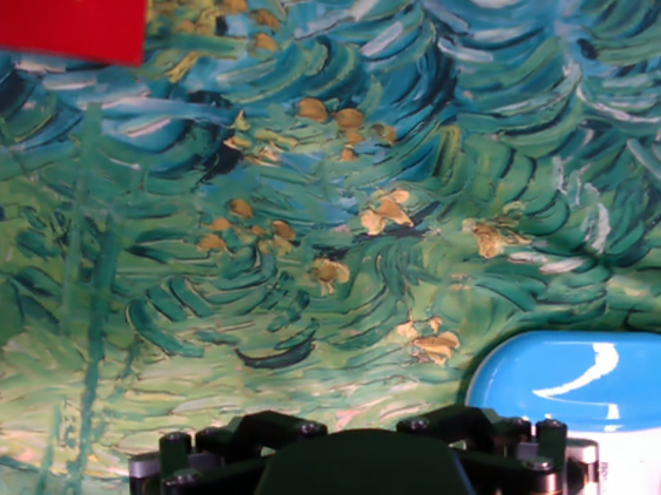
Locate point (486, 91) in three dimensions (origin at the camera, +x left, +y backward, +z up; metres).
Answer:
(-0.091, -0.358, 0.091)

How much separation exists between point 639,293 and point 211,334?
25.1cm

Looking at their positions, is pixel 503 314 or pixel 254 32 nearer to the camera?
pixel 254 32

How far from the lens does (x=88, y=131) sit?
321mm

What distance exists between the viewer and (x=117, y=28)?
316 mm

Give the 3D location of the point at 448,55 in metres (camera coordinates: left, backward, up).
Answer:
(-0.067, -0.353, 0.109)

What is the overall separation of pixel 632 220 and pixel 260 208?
0.752ft

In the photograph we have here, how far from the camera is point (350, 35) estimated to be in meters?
0.344

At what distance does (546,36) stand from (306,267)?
0.647 ft

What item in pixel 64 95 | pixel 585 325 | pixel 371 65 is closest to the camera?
pixel 64 95

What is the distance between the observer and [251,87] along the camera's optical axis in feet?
1.097

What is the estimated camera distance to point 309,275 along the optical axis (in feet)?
1.117

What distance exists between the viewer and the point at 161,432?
0.330m

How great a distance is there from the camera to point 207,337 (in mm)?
333

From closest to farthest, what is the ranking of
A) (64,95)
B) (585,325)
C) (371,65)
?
1. (64,95)
2. (371,65)
3. (585,325)

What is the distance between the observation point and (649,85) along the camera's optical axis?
37.8 cm

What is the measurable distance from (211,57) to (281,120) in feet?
0.156

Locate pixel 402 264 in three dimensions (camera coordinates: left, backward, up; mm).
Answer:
(-41, -352, -10)

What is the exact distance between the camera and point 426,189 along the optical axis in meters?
0.348

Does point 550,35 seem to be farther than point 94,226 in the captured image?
Yes

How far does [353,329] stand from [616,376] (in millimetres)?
156

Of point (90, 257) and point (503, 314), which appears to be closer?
point (90, 257)

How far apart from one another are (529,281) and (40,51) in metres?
0.285
